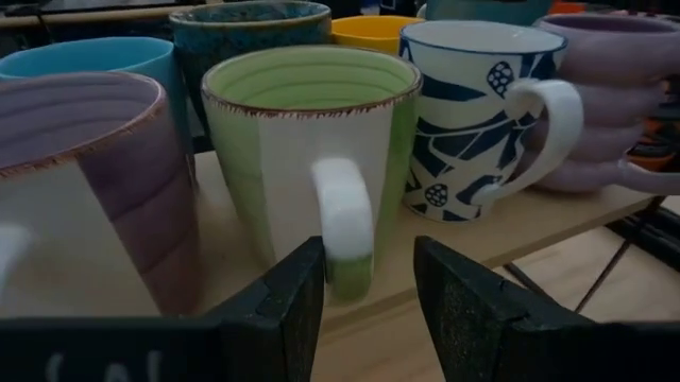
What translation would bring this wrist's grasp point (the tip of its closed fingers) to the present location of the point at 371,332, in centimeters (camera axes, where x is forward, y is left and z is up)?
(21.1, -1.7, -11.0)

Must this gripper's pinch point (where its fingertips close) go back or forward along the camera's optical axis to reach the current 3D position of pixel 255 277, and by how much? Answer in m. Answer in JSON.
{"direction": "forward", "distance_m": 0.076}

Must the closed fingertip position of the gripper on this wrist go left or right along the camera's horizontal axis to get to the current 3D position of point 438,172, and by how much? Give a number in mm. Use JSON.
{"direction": "right", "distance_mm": 45}

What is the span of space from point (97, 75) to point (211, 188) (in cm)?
12.0

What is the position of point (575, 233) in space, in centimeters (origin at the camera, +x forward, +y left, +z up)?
(22.7, -15.5, -2.6)

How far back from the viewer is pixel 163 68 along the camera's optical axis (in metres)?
0.18

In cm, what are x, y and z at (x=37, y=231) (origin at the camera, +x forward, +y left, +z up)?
(8.9, 7.9, -1.0)

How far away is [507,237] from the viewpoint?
0.21 m

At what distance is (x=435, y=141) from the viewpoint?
18.6cm

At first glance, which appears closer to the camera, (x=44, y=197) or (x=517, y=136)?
(x=44, y=197)

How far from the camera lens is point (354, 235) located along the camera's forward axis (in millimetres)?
105

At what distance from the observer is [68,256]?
0.10 m

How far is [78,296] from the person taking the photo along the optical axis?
10.5cm

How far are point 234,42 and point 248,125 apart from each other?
0.09 meters

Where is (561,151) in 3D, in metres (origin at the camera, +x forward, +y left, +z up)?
(0.153, -0.098, 0.019)

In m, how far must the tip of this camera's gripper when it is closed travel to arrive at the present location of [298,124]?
0.05

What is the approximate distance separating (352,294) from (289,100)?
0.362 feet

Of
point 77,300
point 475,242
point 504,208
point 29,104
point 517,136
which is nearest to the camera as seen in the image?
point 77,300

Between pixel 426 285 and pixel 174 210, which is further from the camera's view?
pixel 174 210

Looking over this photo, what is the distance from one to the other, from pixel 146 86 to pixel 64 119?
41 mm

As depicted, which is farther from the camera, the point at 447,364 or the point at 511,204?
the point at 511,204

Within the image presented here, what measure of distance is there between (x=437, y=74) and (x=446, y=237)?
0.323 feet

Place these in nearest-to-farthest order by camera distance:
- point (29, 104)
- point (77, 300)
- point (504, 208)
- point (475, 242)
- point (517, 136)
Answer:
point (77, 300) < point (29, 104) < point (517, 136) < point (475, 242) < point (504, 208)

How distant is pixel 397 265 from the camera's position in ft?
0.63

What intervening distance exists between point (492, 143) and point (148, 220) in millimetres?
160

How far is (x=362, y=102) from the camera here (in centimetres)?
17.7

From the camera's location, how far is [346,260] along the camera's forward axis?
10.5 cm
